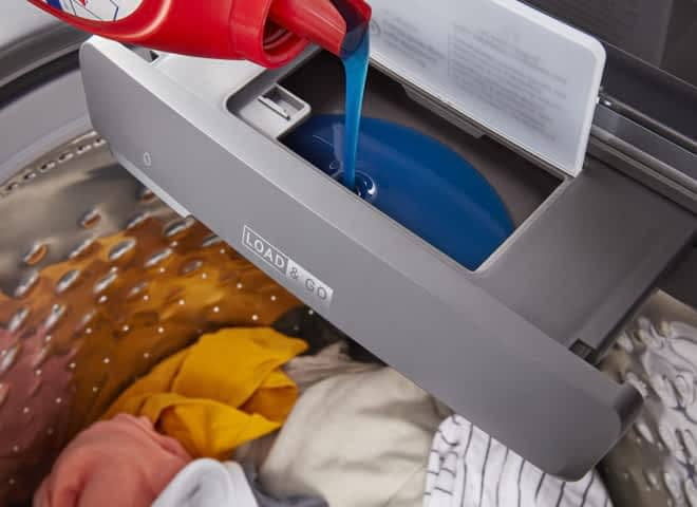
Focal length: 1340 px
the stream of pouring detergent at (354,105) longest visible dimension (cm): 9.3
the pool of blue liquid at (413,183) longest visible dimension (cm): 14.1
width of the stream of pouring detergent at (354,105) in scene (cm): 1.0
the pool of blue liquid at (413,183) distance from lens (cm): 81.9
